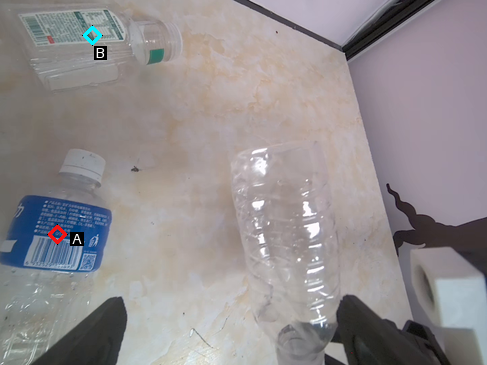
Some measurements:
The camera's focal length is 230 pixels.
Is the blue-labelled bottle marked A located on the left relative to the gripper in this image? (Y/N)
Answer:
Y
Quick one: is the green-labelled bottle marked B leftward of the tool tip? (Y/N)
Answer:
Y
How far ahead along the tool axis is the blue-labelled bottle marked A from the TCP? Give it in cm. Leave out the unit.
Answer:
6.4
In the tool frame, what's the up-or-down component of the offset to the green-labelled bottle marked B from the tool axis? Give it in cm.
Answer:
up: 10.7
